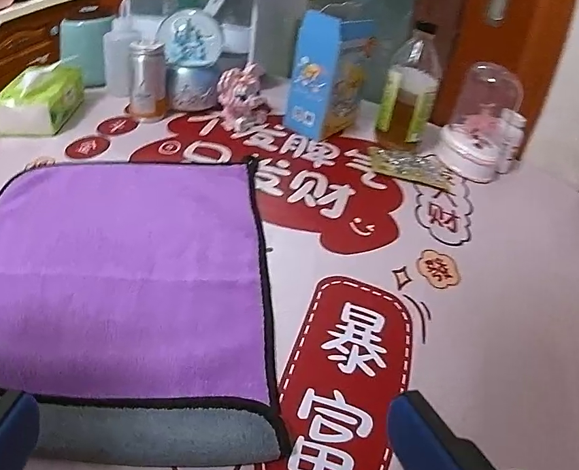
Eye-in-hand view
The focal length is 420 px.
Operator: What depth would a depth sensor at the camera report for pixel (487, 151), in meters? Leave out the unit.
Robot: 0.575
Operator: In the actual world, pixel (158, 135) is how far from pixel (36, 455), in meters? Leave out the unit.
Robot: 0.426
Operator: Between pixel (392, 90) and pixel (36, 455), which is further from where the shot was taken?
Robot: pixel (392, 90)
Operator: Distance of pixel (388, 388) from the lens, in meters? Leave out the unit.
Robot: 0.301
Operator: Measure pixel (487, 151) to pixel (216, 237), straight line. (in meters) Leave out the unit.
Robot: 0.438
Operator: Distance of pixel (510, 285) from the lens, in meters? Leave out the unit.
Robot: 0.426
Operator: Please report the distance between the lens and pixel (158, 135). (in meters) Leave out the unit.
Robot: 0.525
